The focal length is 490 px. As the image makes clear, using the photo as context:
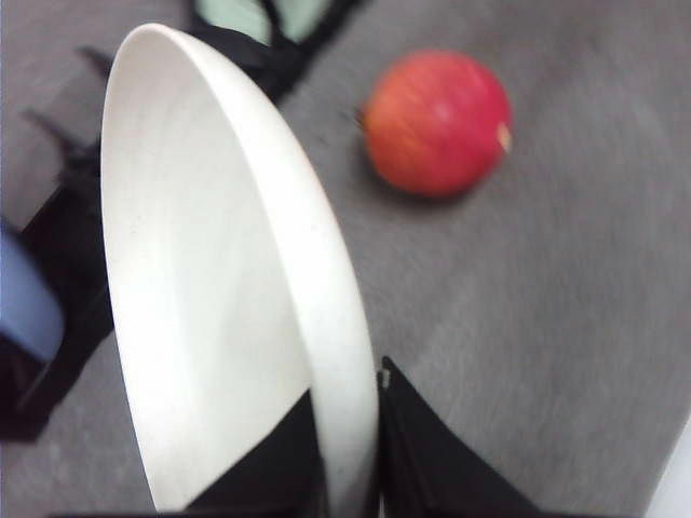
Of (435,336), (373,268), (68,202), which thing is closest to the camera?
(435,336)

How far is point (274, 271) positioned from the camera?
0.548ft

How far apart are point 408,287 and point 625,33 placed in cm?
21.2

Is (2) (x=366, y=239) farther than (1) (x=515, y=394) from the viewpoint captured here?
Yes

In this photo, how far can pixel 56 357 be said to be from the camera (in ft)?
1.035

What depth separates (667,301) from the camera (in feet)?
0.801

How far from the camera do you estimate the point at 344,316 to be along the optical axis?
0.089 meters

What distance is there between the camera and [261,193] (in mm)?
88

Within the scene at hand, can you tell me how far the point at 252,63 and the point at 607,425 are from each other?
0.328 meters

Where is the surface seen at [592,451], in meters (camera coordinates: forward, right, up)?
(0.229, 0.108, -0.090)

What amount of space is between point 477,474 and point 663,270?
22.2 centimetres

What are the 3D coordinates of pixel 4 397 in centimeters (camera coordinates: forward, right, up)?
(31.0, -22.4, -8.8)

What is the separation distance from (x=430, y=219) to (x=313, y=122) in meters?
0.123

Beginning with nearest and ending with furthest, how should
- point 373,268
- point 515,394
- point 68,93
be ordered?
point 515,394 → point 373,268 → point 68,93

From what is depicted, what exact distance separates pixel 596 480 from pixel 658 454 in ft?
0.097

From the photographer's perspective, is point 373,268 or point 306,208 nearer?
point 306,208

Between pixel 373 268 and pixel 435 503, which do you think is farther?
pixel 373 268

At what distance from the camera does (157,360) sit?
0.243 m

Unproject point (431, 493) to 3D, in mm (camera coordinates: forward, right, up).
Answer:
(72, 10, -34)

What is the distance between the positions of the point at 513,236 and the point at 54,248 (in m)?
0.325

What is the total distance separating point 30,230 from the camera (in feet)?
1.205

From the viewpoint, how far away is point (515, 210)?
285mm

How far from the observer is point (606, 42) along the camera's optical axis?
0.312 m
